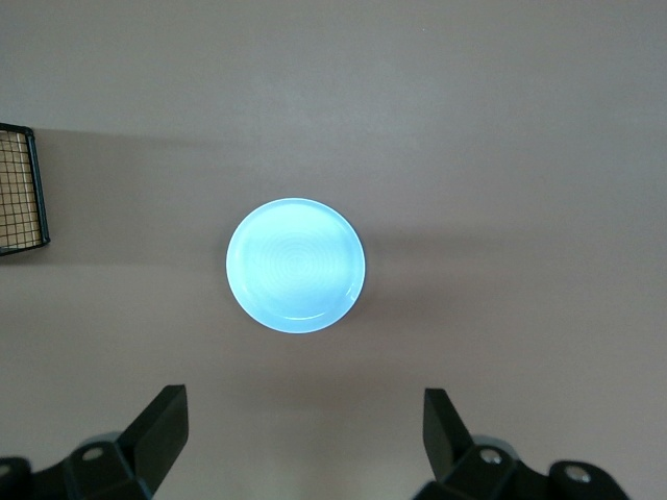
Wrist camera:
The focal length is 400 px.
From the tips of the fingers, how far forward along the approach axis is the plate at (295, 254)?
385 millimetres

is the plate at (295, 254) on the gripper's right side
no

